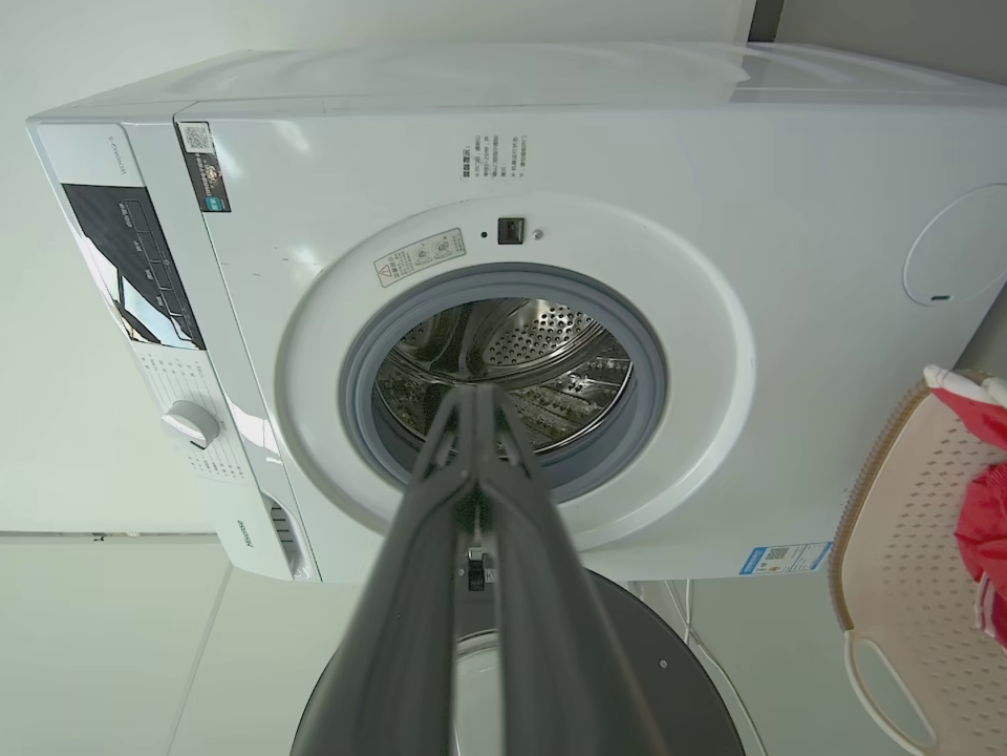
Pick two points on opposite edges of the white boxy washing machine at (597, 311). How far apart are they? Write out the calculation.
Physical span ≈ 81.5 cm
Edges: (112, 314), (986, 310)
Apparent span = √((986 − 112)² + (314 − 310)²) = 874 px
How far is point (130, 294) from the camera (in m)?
0.470
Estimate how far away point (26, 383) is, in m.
1.239
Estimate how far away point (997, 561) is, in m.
0.429
